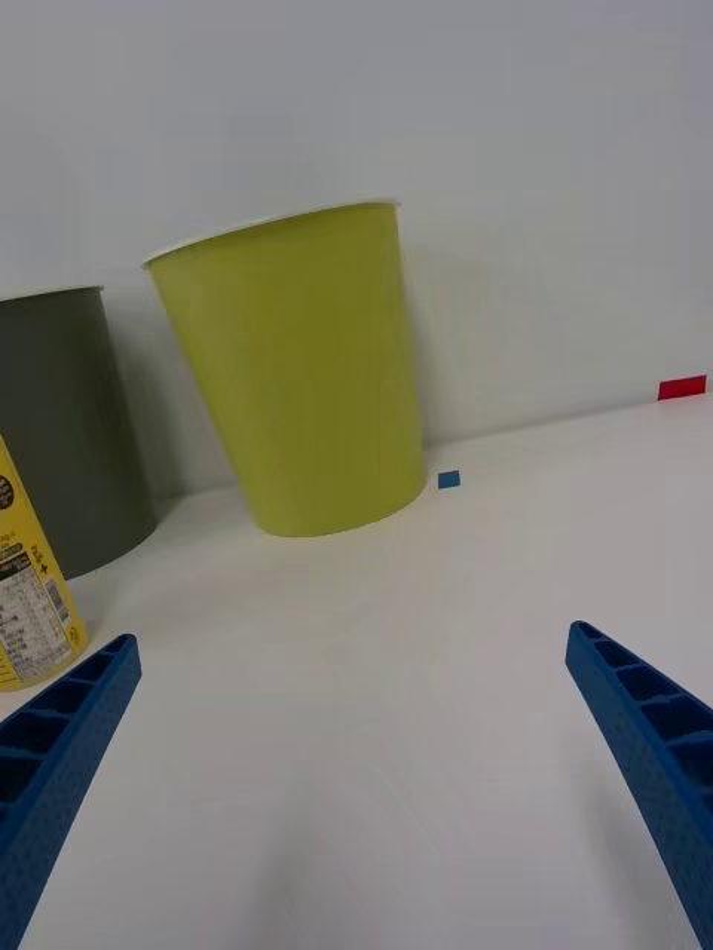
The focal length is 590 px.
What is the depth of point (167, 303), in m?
0.427
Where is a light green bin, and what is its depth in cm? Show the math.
Location: (306, 386)
Opposite edges: (267, 222), (333, 534)
Size in pixels = sqrt((333 - 267)^2 + (534 - 222)^2) = 319 px
Actual size ≈ 23.1 cm
Depth = focal length * actual size / size in pixels = 590 * 23.1 / 319 = 42.7 cm
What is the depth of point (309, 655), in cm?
31.5
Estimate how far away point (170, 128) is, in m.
0.517
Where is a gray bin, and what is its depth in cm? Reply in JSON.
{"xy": [67, 423], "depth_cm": 47.2}
